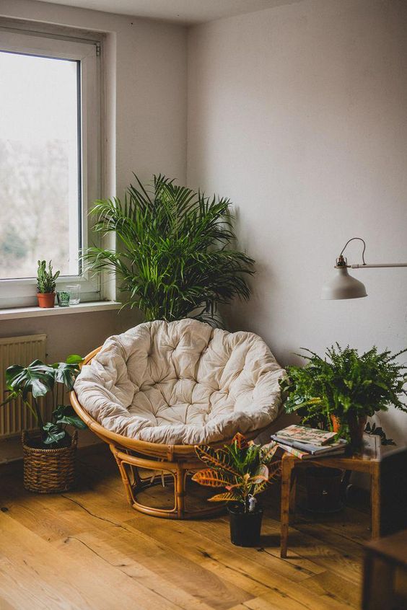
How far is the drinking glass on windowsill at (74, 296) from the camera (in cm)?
414.1
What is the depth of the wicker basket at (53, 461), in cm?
359.4
